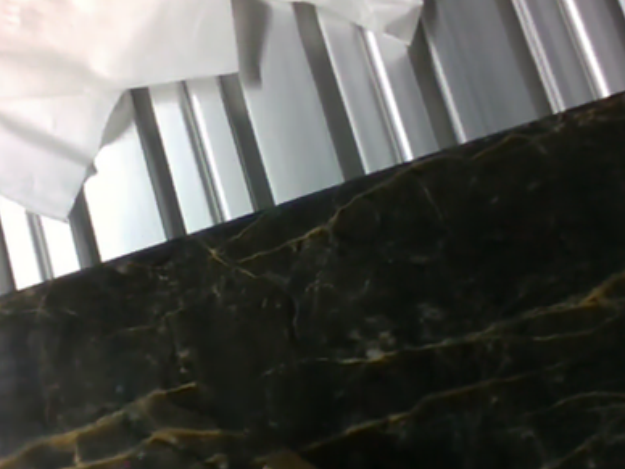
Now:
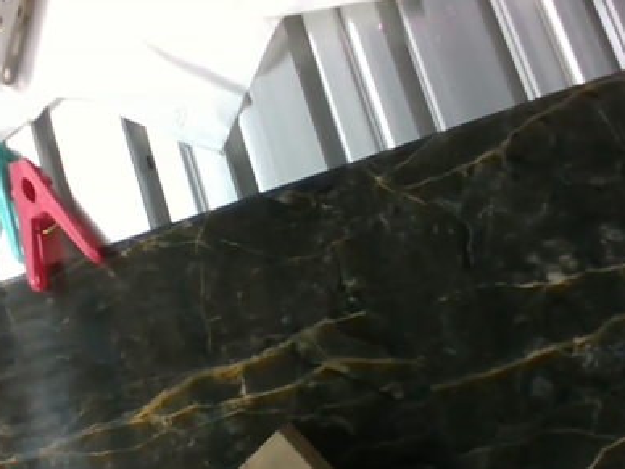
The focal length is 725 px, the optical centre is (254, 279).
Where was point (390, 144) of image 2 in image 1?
[227, 216]
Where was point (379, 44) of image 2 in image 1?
[219, 117]
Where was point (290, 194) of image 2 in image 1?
[129, 264]
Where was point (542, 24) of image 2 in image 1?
[375, 100]
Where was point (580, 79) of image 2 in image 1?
[410, 156]
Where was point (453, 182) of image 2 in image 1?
[282, 257]
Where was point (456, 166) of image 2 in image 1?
[286, 241]
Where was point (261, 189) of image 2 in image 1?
[103, 259]
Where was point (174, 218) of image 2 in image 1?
[19, 286]
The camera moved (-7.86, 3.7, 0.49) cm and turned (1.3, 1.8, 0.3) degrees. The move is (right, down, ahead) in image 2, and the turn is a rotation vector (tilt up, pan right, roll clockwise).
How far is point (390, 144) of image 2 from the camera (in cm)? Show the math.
Match in image 1: (227, 216)
Lens distortion: small
With the camera's turn undone = (227, 216) rotated by (-1.3, -1.8, -0.3) degrees = (204, 233)
Parallax in x = 204 − 390 = -186 px
Pixels from centre = 204 − 254 = -50 px
Depth = (focal length × move right − pixels from centre × move ahead) ÷ parallax = (725 × (-7.86) − (-50) × 0.49) ÷ (-186) = (-5698.5 − (-24.5)) ÷ (-186) = -5674 ÷ (-186) = 30.5 cm
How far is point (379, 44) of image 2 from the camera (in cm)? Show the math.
Match in image 1: (219, 117)
Lens distortion: small
With the camera's turn undone = (219, 117) rotated by (-1.3, -1.8, -0.3) degrees = (196, 134)
Parallax in x = 196 − 379 = -183 px
Pixels from centre = 196 − 254 = -58 px
Depth = (focal length × move right − pixels from centre × move ahead) ÷ parallax = (725 × (-7.86) − (-58) × 0.49) ÷ (-183) = (-5698.5 − (-28.42)) ÷ (-183) = -5670.08 ÷ (-183) = 31.0 cm
